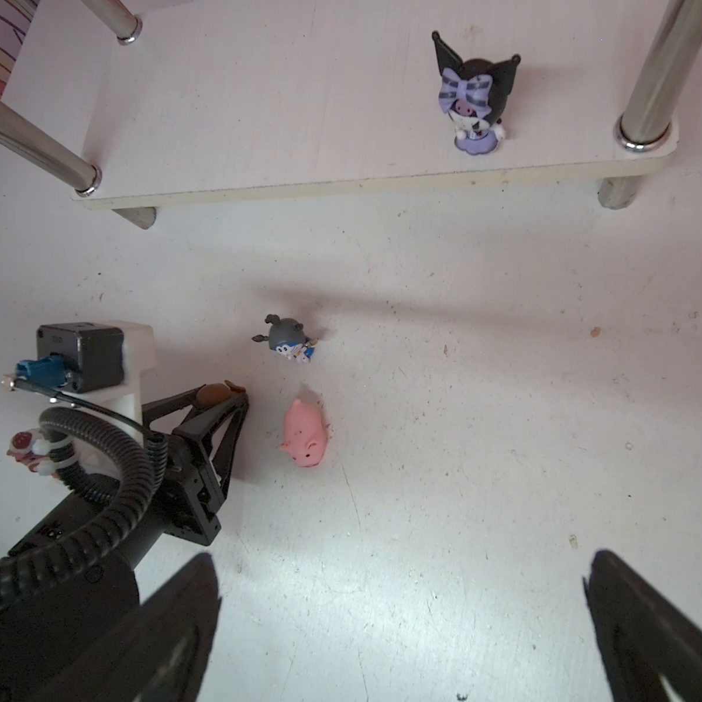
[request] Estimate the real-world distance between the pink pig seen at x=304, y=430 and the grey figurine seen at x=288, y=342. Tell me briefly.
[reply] Approximately 6.6 centimetres.
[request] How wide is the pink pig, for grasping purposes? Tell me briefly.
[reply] About 3.4 centimetres.
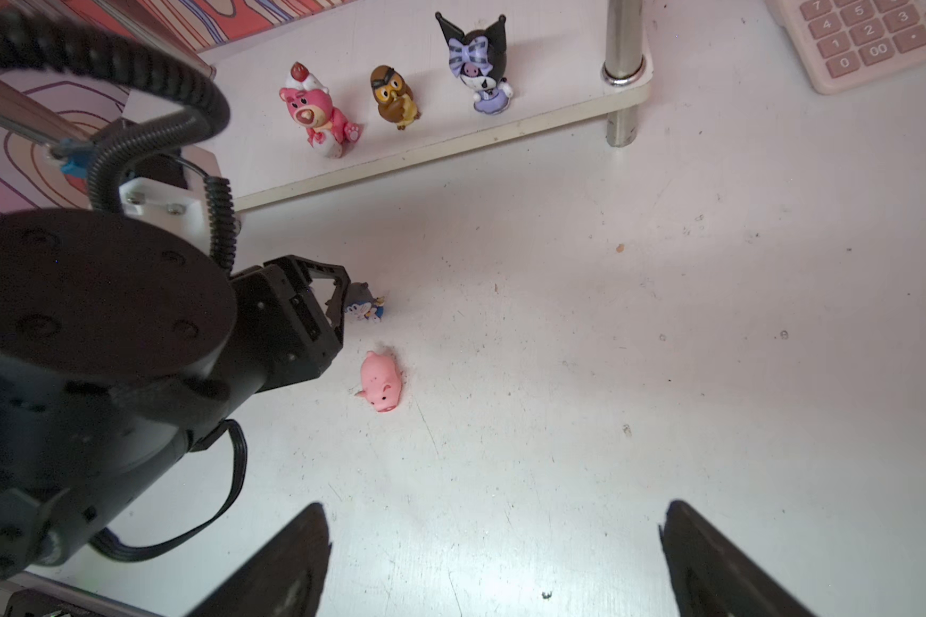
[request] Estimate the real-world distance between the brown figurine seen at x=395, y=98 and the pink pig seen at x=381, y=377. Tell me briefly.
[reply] Approximately 21.8 centimetres.
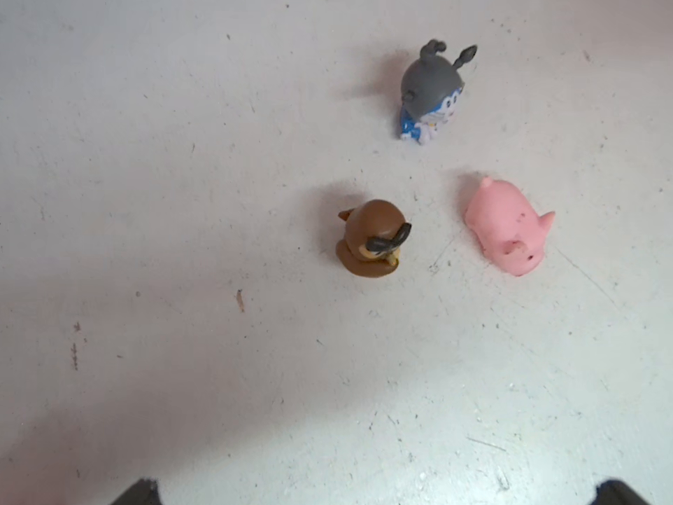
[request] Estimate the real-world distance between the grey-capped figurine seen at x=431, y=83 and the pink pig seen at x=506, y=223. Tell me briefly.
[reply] Approximately 7.1 centimetres.
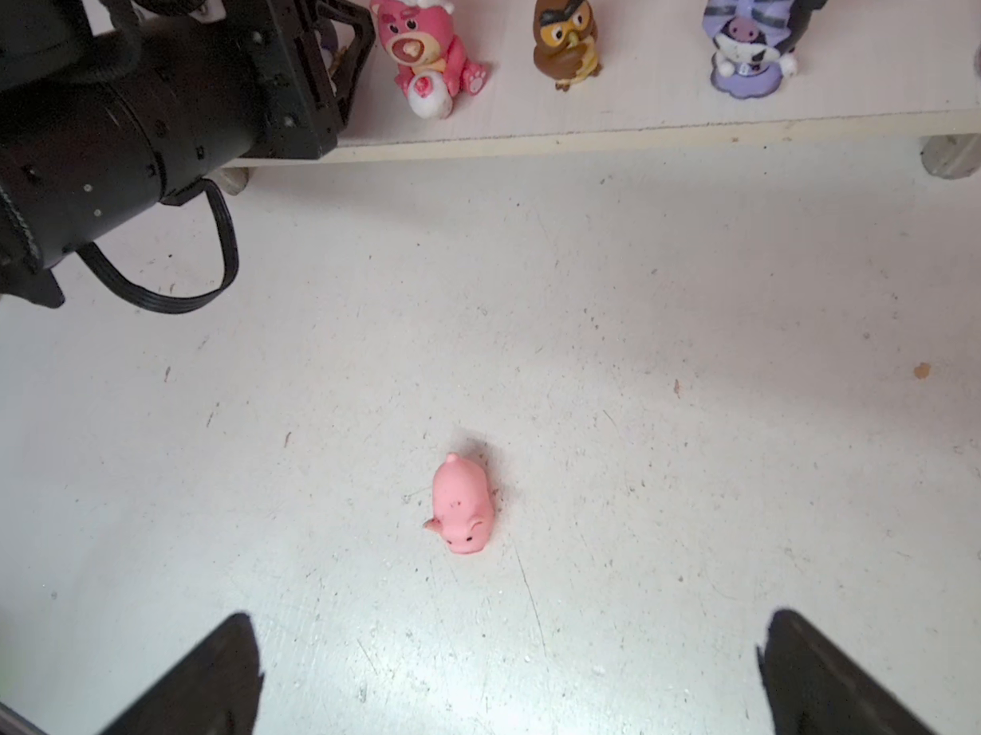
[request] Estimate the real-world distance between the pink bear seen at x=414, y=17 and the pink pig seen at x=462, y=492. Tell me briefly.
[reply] Approximately 22.1 centimetres.
